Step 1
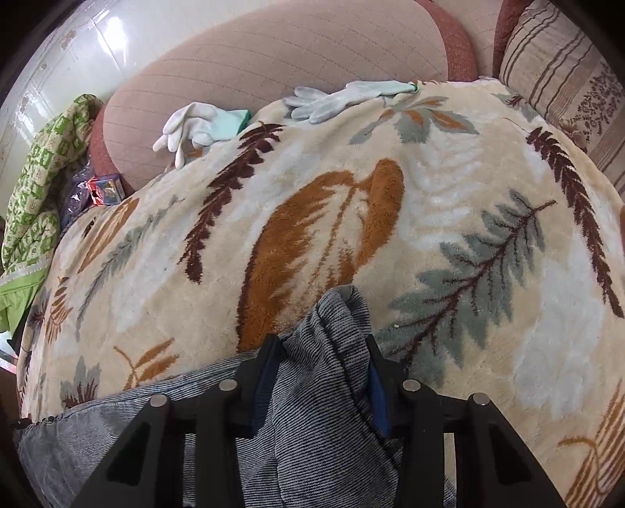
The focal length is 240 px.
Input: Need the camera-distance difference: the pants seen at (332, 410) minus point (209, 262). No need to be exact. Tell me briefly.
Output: -85mm, approximately.
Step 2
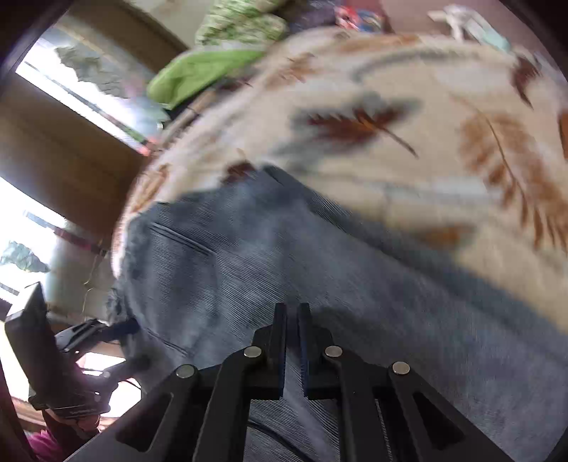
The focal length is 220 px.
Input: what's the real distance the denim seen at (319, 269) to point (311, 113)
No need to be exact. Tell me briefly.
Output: Straight line: 205mm.
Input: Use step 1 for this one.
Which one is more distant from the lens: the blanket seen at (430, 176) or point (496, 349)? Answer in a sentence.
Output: I think the blanket seen at (430, 176).
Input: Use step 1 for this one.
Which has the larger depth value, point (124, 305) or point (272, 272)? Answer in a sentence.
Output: It would be point (124, 305).
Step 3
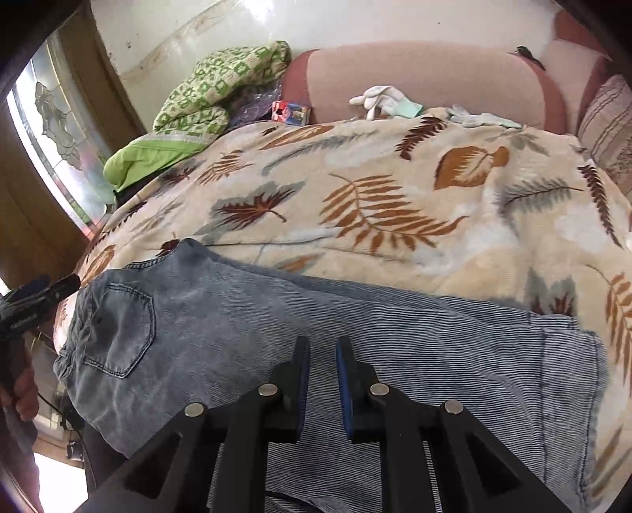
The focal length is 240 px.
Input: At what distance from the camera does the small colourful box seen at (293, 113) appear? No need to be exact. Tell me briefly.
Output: Estimated at 526mm.
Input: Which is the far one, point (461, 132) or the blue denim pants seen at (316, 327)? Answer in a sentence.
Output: Point (461, 132) is further away.
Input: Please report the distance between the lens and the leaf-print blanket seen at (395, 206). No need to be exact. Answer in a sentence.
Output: Its depth is about 256mm.
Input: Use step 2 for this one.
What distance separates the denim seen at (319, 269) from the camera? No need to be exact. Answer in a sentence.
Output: The depth is 135mm.
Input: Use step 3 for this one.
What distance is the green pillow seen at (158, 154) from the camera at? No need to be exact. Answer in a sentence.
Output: The green pillow seen at (158, 154) sits about 499mm away.
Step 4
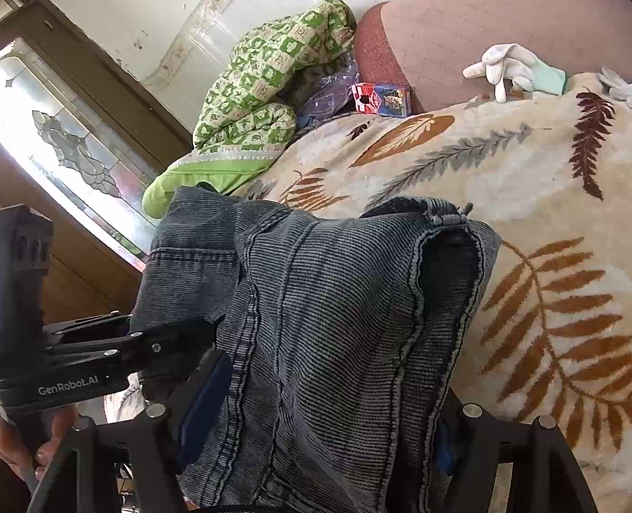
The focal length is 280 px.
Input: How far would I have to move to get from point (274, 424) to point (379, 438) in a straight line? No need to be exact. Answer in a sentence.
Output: It comes to 58mm.
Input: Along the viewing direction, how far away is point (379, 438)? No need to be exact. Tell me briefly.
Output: Somewhere near 71mm.
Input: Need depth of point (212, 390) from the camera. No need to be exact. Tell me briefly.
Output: Roughly 87mm.
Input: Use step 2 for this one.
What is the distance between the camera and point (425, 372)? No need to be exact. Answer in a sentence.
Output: The depth is 86mm.
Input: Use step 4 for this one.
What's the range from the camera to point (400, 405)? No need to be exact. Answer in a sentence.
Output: It's about 74mm away.
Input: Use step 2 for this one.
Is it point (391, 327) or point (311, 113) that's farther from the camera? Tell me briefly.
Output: Point (311, 113), by depth.
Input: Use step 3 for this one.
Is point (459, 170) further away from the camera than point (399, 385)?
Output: Yes.
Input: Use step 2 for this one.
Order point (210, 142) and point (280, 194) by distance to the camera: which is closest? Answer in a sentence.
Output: That would be point (280, 194).
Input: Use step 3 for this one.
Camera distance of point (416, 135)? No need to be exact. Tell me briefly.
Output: 352mm or so.
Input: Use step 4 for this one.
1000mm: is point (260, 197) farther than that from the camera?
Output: No.
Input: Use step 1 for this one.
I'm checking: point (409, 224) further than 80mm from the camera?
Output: Yes.
